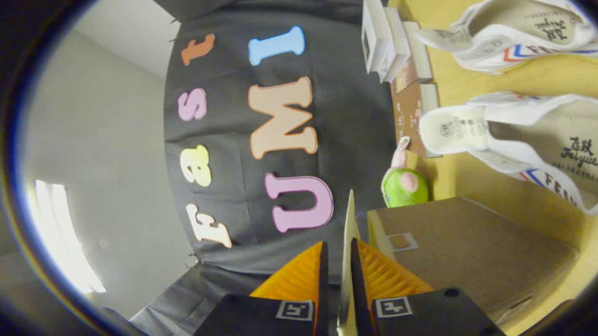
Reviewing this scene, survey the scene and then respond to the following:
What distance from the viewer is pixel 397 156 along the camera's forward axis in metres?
0.485

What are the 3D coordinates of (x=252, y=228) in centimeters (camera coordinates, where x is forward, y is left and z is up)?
(104.3, 25.1, -36.0)

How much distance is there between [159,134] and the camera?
48.19 inches

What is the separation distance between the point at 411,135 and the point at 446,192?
0.182 meters

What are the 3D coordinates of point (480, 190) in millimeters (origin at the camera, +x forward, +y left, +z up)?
(232, -274, -43)

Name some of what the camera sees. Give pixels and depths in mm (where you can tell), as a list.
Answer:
- box [475, 244]
- small green toy [404, 183]: 406 mm

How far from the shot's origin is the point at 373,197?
847 mm

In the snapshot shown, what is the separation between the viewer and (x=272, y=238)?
102.1cm

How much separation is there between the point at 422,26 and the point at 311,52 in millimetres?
597

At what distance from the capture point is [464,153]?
27.5 cm

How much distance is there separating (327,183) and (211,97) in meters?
0.782

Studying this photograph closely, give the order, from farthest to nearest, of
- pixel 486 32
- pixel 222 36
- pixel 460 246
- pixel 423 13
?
pixel 222 36, pixel 423 13, pixel 460 246, pixel 486 32

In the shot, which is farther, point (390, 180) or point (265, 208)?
point (265, 208)

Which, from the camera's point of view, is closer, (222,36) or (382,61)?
(382,61)

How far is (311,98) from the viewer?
851mm

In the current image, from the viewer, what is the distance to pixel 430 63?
322mm

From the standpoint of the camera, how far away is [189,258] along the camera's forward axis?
127.2 centimetres

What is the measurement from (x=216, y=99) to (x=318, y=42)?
0.596m
